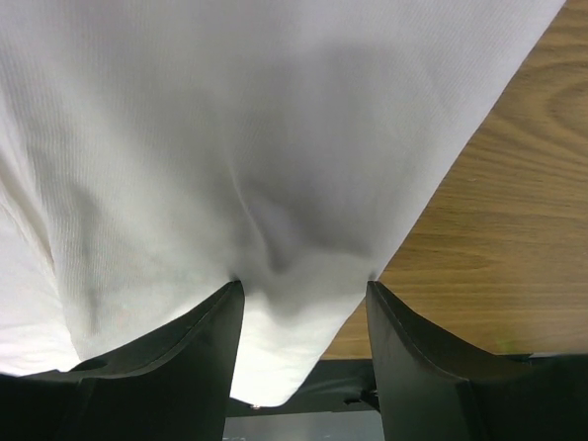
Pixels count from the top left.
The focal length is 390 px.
From the tips of the fingers, how far is it to the white cloth at (194, 145)? (in cm) Leave out the unit. Answer: 7.2
